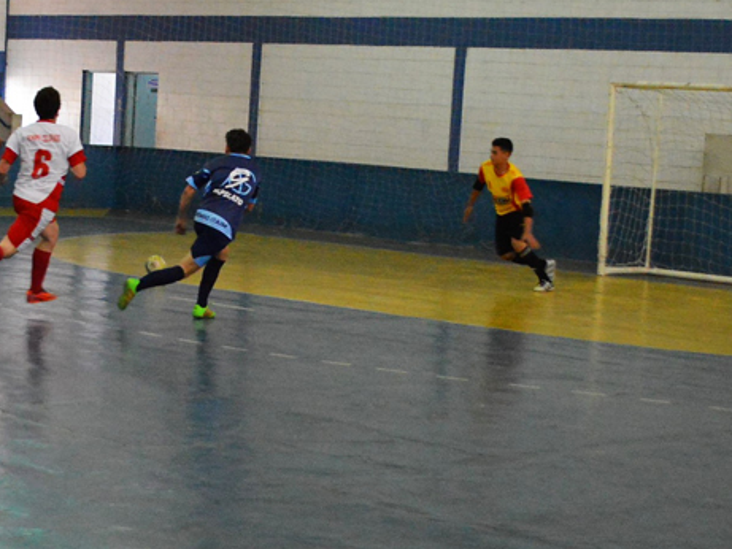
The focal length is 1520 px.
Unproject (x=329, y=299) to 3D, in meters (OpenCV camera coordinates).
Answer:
(-0.42, 0.28, 17.19)

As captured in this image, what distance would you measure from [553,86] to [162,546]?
19.6 meters

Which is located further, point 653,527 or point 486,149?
point 486,149

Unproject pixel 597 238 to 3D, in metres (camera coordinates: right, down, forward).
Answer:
(3.75, -0.58, 24.74)

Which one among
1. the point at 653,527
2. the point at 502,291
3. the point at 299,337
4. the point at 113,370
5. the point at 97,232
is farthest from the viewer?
the point at 97,232

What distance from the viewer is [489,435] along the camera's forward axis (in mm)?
9594

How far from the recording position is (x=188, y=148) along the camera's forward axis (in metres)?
31.0

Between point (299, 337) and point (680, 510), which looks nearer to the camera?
point (680, 510)

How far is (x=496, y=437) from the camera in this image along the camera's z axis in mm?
9557

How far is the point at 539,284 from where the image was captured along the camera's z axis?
19993mm

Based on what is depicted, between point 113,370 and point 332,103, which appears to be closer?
point 113,370

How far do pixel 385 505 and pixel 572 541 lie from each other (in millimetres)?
985

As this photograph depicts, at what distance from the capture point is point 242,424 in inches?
371

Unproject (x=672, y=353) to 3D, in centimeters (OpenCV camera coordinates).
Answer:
(285, 73, 1428)

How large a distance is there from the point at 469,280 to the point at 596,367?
7803mm

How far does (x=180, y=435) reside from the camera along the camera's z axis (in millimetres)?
8972

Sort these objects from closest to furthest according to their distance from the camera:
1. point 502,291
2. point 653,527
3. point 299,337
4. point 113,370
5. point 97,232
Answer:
point 653,527
point 113,370
point 299,337
point 502,291
point 97,232

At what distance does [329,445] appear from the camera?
900cm

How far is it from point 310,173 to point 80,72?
748 centimetres

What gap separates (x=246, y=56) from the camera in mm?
29723

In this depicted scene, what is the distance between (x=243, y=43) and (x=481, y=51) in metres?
5.77

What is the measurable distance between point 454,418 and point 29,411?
9.13ft

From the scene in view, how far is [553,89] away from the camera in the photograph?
25.3 metres
